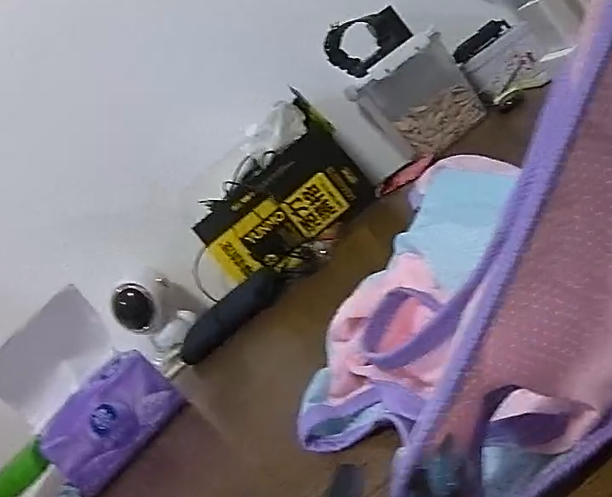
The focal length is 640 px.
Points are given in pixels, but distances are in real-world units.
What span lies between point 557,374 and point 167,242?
27.26 inches

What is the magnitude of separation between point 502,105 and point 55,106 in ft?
1.803

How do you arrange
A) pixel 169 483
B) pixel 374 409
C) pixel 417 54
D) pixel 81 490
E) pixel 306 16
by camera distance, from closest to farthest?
pixel 374 409
pixel 169 483
pixel 81 490
pixel 417 54
pixel 306 16

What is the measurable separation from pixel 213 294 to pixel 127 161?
205 mm

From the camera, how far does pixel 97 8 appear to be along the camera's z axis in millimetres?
749

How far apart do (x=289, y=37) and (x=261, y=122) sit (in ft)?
0.446

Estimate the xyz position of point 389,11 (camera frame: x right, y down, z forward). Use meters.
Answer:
(0.089, -0.275, 0.694)

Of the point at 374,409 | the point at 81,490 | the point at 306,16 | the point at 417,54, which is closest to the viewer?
the point at 374,409

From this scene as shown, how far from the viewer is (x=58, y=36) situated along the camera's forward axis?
75.3 cm

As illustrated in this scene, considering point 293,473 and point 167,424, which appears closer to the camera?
point 293,473

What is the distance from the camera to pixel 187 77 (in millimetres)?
770

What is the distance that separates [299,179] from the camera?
0.716 m

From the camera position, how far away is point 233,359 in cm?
58.3

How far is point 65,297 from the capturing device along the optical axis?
21.75 inches

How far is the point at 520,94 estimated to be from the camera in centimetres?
65.8

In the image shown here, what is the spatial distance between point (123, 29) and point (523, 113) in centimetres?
49.7

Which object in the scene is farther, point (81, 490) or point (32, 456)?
point (32, 456)

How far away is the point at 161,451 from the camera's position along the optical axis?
0.503 m

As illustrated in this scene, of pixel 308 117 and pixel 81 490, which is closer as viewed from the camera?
pixel 81 490

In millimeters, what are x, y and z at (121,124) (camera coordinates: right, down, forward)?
(-236, -160, 778)

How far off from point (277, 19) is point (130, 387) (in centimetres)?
47.3

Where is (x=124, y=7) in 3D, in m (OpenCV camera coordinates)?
(-0.236, -0.310, 0.750)

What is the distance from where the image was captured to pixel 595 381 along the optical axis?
160mm
